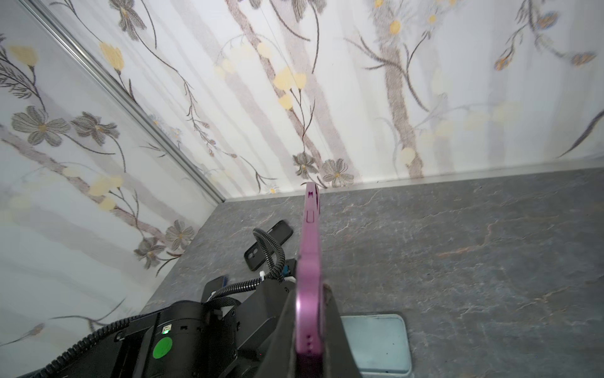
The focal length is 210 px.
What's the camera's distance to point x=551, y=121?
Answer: around 15.4 inches
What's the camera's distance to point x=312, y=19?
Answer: around 16.4 inches
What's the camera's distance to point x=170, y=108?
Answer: around 27.9 inches
